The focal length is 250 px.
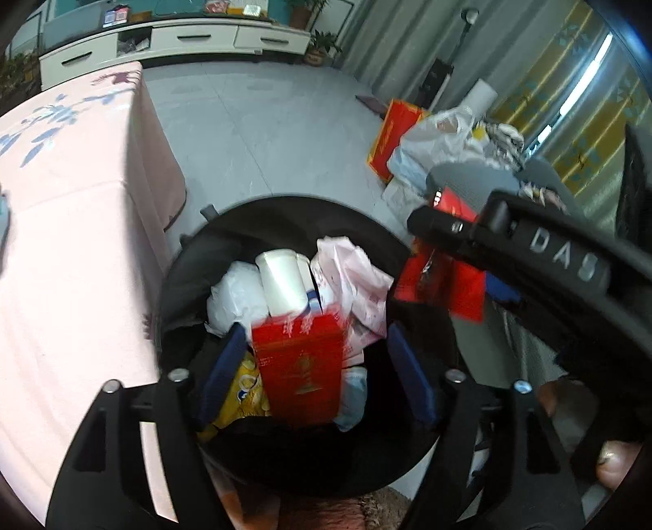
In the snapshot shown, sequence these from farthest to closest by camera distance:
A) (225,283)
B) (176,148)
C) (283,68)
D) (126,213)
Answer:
(283,68) > (176,148) > (225,283) > (126,213)

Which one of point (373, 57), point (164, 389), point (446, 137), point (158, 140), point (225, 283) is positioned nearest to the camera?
point (164, 389)

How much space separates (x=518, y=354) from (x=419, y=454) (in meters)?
0.472

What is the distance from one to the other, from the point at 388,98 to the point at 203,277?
221.7 cm

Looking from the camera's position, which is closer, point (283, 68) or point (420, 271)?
point (420, 271)

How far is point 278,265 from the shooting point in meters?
0.217

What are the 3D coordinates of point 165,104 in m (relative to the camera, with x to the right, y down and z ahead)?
(-0.710, -0.744, 0.842)

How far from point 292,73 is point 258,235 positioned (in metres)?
1.874

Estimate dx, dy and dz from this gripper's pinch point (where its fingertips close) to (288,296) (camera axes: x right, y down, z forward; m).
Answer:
(-0.023, -0.007, 0.073)

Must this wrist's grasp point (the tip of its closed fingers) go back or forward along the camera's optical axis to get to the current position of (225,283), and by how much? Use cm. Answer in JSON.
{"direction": "forward", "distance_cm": 7.6}

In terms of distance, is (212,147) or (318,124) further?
(318,124)

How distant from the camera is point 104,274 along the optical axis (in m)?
0.116

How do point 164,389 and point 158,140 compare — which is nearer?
point 164,389

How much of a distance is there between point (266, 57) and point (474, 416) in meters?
2.195

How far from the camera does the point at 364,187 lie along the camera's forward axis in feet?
3.152

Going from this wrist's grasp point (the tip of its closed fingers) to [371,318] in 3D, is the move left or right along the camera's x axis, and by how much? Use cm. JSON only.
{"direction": "right", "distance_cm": 5.2}

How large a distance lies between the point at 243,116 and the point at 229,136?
0.196 metres

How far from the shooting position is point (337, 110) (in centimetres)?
130.7

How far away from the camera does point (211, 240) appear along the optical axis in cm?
17.3

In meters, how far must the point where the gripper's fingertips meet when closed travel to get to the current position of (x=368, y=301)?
0.116

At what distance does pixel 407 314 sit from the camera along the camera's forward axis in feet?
0.737

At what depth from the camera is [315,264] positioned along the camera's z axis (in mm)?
232

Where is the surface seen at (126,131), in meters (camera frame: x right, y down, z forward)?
(-0.203, -0.139, 0.181)

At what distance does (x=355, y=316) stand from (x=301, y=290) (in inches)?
2.45

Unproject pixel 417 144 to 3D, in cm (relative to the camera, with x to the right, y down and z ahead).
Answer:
(34.0, -40.0, 72.9)

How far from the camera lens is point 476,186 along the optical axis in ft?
1.545

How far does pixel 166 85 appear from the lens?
36.62 inches
